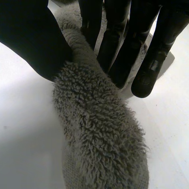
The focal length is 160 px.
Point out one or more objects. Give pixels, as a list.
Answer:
- table (9, 130)
- towel (99, 137)

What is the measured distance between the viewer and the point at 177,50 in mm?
378

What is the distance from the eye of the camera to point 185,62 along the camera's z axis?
0.371m

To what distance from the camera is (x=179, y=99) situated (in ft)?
0.938

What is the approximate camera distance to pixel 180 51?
387mm

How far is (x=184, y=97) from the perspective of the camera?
0.296 metres
